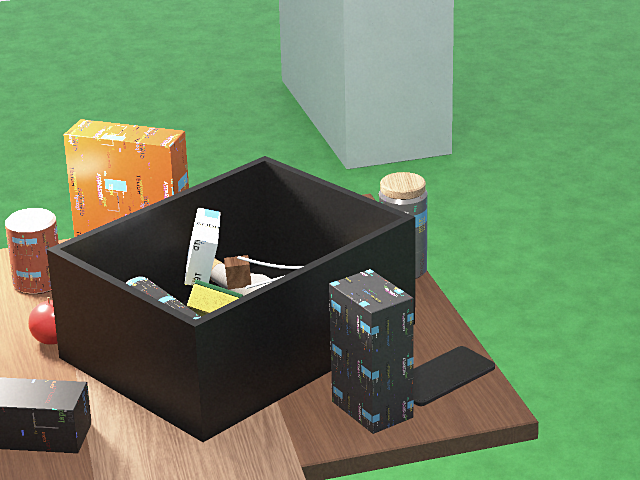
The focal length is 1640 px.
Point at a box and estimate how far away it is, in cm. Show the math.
Pixel: (372, 350)
Edges: (371, 270), (371, 432)
Apparent size = 432 - 270 = 162 px
True size: about 20.5 cm
Depth = focal length * true size / apparent size = 1640 * 20.5 / 162 = 207.5 cm
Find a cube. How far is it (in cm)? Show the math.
Pixel: (237, 272)
Edges: (236, 257), (239, 287)
Apparent size = sqrt((239 - 236)^2 + (287 - 257)^2) = 30 px
True size: about 4.2 cm
Depth = focal length * true size / apparent size = 1640 * 4.2 / 30 = 229.6 cm
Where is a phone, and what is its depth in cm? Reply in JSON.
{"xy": [448, 374], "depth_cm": 218.8}
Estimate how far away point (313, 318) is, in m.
2.154
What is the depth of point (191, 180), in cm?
496.0
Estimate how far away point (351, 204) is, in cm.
231.2
